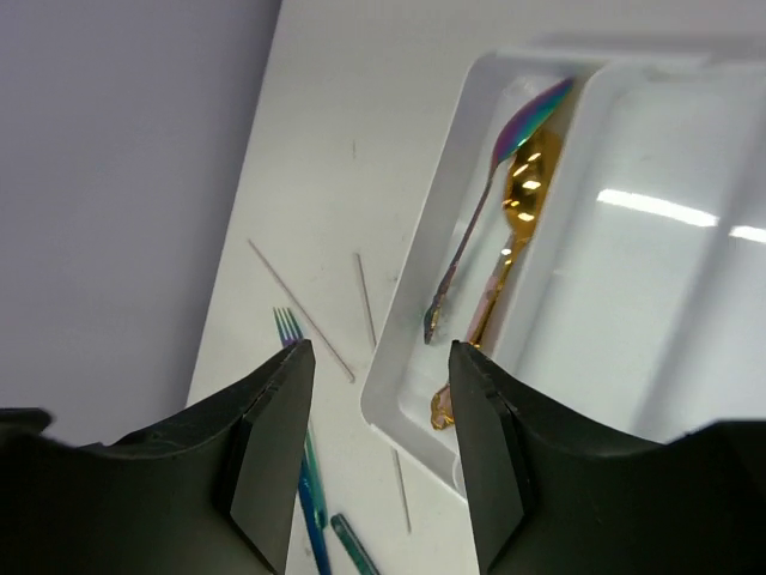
Lateral shift needed to align the end effector with the gold spoon @ (x=530, y=173), in cm? Number only. Count right as positive. 10
How far back from the lens is the gold spoon @ (x=530, y=173), in cm? Number only. 30
